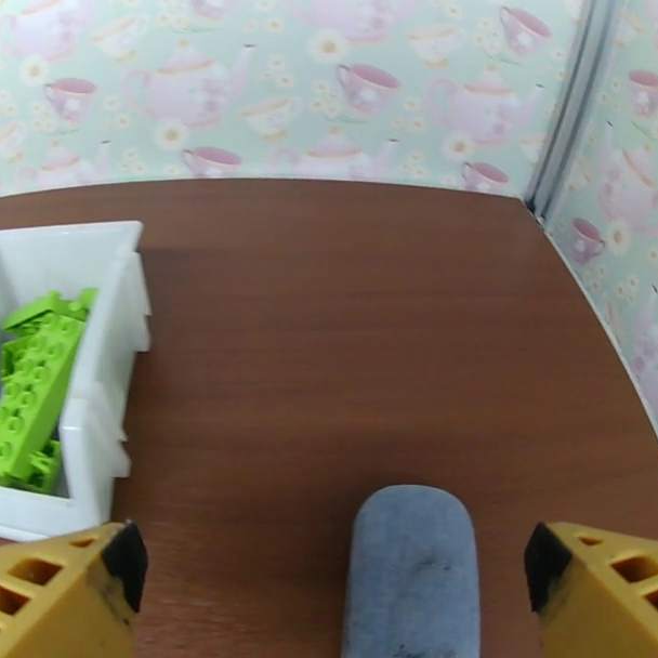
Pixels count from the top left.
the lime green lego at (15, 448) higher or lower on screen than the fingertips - higher
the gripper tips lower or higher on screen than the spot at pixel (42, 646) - higher
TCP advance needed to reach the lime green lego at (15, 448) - 7 cm
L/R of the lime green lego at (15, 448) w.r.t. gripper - left
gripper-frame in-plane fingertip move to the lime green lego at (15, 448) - left by 17 cm and down by 5 cm
